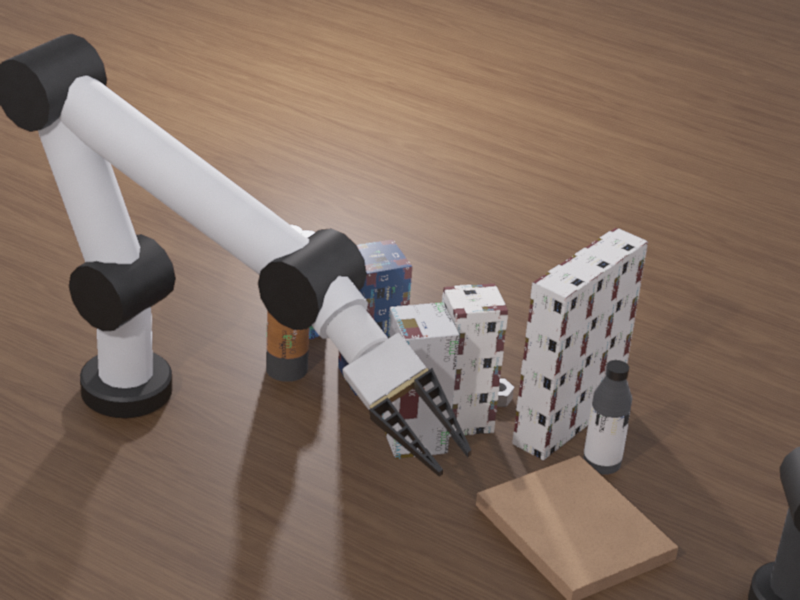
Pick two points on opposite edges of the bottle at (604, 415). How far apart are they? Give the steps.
True size ~ 5.1 cm
Endpoints: (590, 413), (628, 420)
Size in pixels = sqrt((628 - 590)**2 + (420 - 413)**2) = 39 px
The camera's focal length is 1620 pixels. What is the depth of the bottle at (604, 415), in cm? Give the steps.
Depth = focal length * true size / size in pixels = 1620 * 5.1 / 39 = 211.8 cm
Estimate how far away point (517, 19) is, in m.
3.425
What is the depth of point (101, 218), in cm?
208.6
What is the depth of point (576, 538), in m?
2.021
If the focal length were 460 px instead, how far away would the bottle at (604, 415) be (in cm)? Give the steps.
Depth = focal length * true size / size in pixels = 460 * 5.1 / 39 = 60.2 cm
